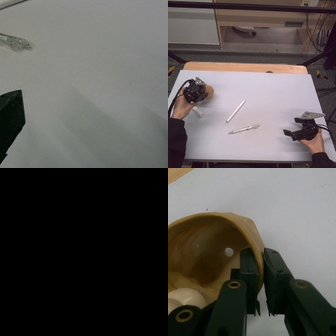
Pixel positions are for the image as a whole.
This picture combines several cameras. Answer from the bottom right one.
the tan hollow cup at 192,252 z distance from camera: 6 in.
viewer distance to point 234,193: 9 in.
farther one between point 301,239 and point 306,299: Point 301,239.
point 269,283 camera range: 3 in.
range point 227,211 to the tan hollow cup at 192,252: 4 in.
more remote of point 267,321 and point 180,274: Point 267,321.
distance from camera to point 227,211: 9 in.
